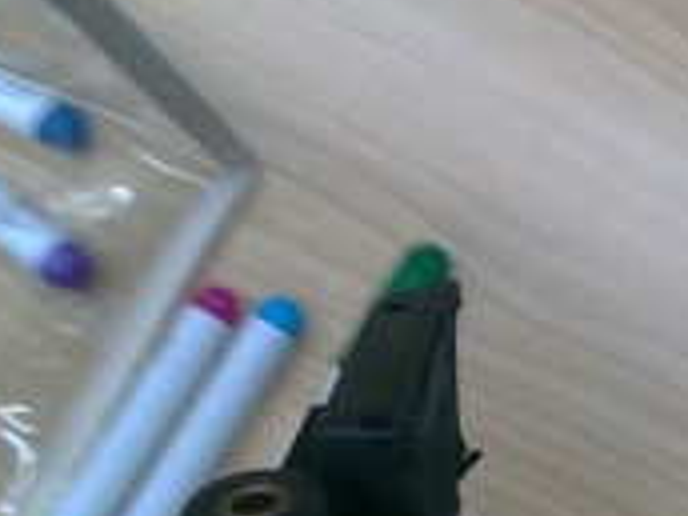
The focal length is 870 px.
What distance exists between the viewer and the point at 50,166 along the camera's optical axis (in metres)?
0.307

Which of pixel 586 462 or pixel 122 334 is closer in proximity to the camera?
pixel 586 462

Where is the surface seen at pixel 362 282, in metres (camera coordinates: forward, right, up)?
(0.280, 0.007, -0.008)

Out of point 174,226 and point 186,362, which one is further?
point 174,226

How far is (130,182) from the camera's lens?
0.988ft

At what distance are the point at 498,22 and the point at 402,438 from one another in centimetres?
25.6

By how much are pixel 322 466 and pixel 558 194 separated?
22.0cm

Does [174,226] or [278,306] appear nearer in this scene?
[278,306]

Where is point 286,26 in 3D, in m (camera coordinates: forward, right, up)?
(0.315, -0.018, 0.080)

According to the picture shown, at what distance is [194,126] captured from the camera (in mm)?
266

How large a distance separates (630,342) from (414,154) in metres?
0.094

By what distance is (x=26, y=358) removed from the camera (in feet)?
0.940

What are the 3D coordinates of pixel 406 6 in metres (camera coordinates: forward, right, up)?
(0.311, 0.023, 0.089)

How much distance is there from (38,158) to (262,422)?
0.115 m

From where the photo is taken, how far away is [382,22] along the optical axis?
12.22 inches

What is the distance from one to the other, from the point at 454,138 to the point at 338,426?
0.743 feet

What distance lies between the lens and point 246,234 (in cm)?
29.1

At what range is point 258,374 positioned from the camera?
0.263m

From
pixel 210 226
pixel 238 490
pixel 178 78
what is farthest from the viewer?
pixel 210 226

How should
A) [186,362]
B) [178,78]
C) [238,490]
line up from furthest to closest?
[186,362]
[178,78]
[238,490]

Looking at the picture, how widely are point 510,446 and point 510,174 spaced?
0.089 m

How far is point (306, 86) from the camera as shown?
0.306 m

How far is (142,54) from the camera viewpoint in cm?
23.3
